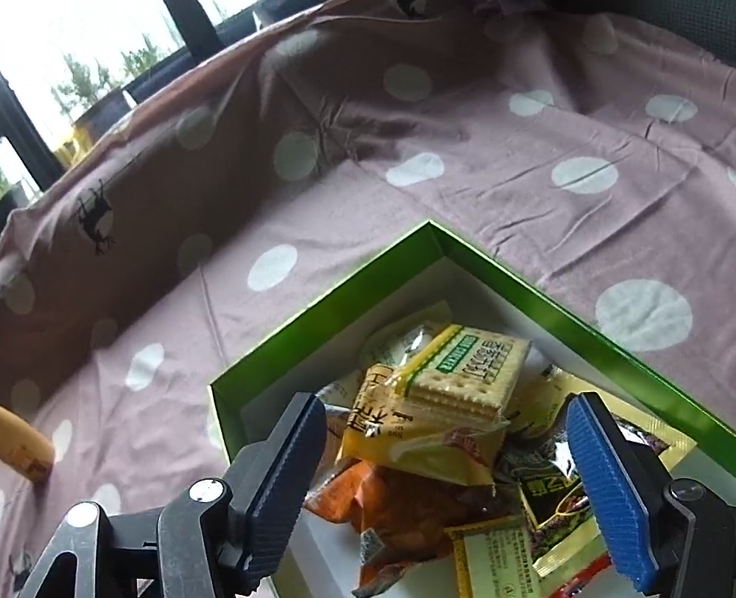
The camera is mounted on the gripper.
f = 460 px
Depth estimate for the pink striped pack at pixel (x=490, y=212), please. I don't see a pink striped pack.
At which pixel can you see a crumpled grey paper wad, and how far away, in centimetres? I can't answer that: there isn't a crumpled grey paper wad in the photo.
